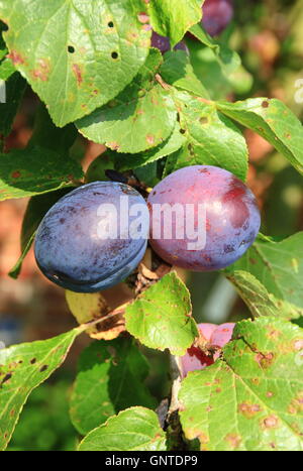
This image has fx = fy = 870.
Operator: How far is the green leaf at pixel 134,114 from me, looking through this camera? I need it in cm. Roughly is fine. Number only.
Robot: 32
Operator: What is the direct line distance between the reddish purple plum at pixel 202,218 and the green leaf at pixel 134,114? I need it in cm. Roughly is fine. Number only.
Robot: 5
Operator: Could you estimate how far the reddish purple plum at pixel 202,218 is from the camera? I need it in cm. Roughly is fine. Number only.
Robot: 31
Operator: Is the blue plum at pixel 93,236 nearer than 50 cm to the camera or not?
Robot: Yes
